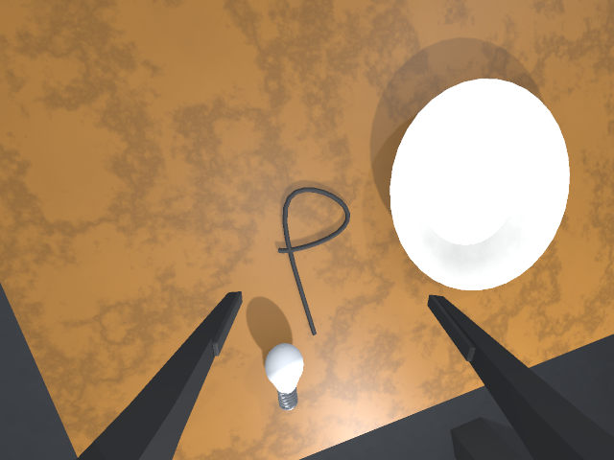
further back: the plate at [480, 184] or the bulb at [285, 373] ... The plate.
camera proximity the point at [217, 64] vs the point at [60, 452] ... The point at [217, 64].
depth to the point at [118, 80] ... 181 mm.
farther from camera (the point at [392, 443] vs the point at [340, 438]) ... The point at [392, 443].
